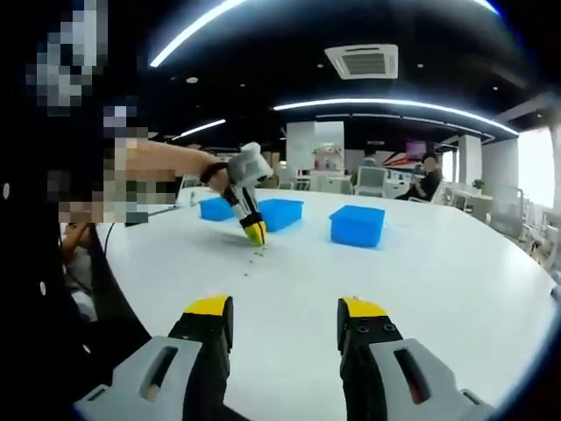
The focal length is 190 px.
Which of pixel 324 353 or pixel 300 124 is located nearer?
pixel 324 353

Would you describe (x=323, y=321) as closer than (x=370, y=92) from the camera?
Yes

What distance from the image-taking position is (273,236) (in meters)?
0.443

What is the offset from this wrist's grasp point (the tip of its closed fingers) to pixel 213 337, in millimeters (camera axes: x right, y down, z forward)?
(-43, 0, -64)

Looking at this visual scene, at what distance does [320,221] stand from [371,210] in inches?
6.31

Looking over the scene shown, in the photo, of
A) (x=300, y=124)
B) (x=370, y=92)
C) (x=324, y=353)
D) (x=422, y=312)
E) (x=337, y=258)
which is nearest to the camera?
(x=324, y=353)

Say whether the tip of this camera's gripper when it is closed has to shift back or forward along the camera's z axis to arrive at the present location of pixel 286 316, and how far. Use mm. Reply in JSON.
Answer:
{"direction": "forward", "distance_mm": 61}

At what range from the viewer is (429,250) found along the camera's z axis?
32.1cm

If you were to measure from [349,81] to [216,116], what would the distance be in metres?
3.367

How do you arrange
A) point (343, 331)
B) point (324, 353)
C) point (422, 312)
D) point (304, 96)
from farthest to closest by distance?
point (304, 96)
point (422, 312)
point (324, 353)
point (343, 331)

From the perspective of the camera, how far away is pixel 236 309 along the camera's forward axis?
0.197 m

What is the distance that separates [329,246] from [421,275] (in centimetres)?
20.5

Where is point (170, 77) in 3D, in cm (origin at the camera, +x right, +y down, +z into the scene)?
(-201.2, -234.2, 208.6)

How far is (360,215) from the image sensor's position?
50.8 centimetres

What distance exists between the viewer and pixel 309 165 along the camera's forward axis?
4.627 m

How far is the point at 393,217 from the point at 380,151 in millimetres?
4591

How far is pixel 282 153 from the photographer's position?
4.589 metres

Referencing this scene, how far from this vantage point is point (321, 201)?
0.888 m

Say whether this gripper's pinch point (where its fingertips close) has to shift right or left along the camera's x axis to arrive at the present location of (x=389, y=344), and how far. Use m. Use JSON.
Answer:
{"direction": "right", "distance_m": 0.029}

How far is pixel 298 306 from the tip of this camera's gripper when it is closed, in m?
0.099

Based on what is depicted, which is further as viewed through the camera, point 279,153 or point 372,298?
point 279,153

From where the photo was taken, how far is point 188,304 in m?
0.192

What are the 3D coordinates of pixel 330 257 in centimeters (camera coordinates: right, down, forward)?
(8.5, 8.6, 33.3)

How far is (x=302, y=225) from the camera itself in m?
0.526

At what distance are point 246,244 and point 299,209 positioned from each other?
0.235m

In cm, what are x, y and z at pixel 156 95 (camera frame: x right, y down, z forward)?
(-264.9, -239.0, 249.5)

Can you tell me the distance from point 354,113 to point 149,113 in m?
5.341
